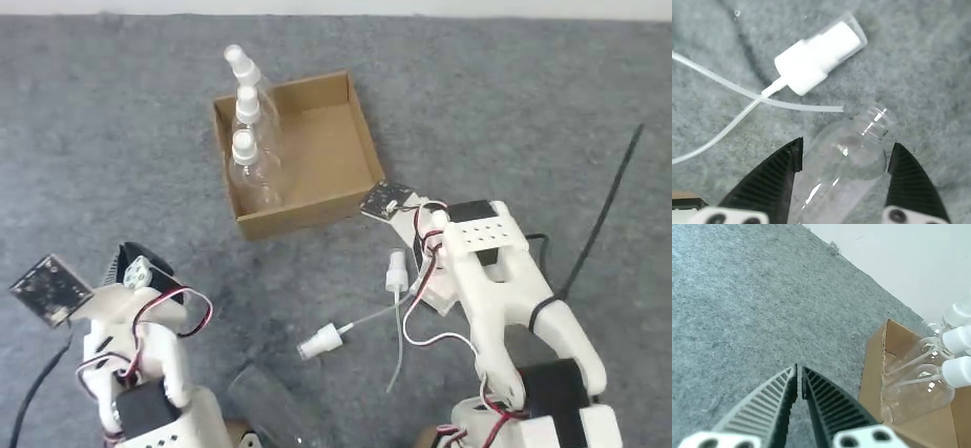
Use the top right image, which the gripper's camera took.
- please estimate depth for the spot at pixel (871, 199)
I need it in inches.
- Approximately 6.4 in
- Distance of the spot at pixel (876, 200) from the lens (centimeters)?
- Approximately 16.4 cm
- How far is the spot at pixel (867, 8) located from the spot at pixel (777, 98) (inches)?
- Approximately 2.7 in
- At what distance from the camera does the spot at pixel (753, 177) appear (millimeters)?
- Approximately 97 mm
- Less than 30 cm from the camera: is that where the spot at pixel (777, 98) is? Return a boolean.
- True
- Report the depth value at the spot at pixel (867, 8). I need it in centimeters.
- Approximately 10.2 cm
